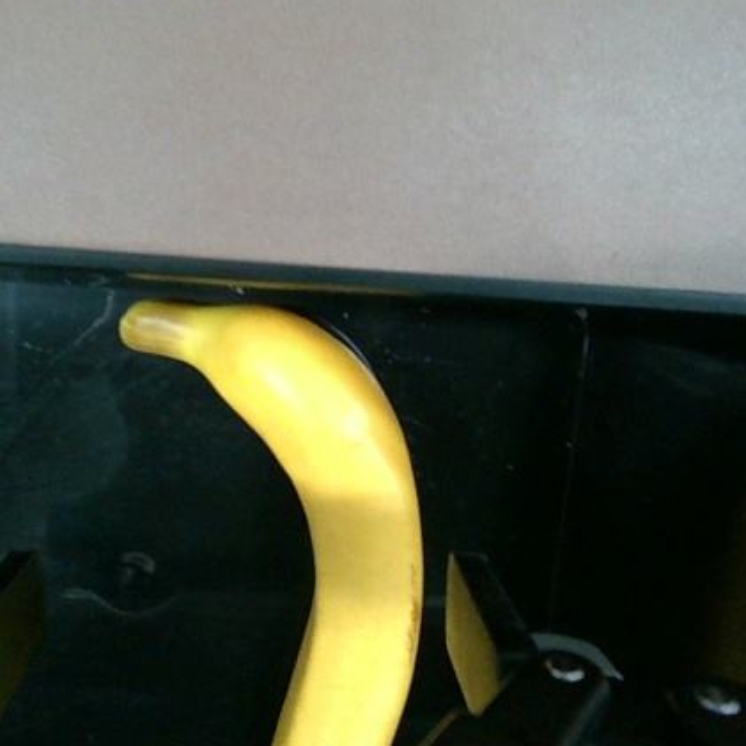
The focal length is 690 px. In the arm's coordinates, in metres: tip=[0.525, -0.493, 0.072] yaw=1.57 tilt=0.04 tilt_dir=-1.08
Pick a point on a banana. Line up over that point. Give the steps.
Banana: at (293, 381)
Going straight down, the gripper lands at: (266, 488)
Gap right in the image: about 0.011 m
Gap up in the image: about 0.045 m
Image right, in the arm's axes = (cos(yaw), sin(yaw)) = (cos(1.57), sin(1.57)) = (0.001, 1.000)
Image up, in the arm's axes = (-sin(yaw), cos(yaw)) = (-1.000, 0.001)
Move = gap right * image right + gap up * image up = 0.011 * (0.001, 1.000) + 0.045 * (-1.000, 0.001) = (-0.045, 0.011) m
Target = tip + move = (0.525, -0.493) + (-0.045, 0.011) = (0.480, -0.482) m
Distance to move = sqrt((-0.045)^2 + 0.011^2) = 0.046 m
Lined up before the move (within 0.02 m)? 0.046 >= 0.02, so no
